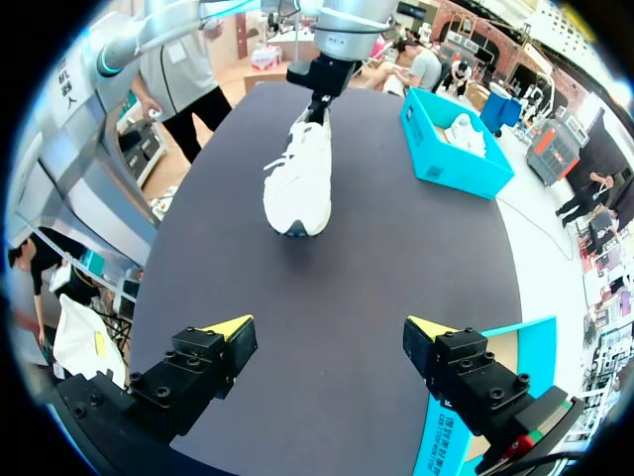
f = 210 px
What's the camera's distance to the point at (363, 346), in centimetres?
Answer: From the lens, the point at (363, 346) is about 33.3 cm away.
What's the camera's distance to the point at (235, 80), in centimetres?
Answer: From the lens, the point at (235, 80) is about 230.7 cm away.
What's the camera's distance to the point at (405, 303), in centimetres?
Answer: From the lens, the point at (405, 303) is about 37.3 cm away.
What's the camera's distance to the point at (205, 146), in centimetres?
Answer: From the lens, the point at (205, 146) is about 51.8 cm away.
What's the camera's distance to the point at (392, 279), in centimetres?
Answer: From the lens, the point at (392, 279) is about 39.2 cm away.
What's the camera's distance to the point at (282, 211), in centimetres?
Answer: From the lens, the point at (282, 211) is about 28.4 cm away.
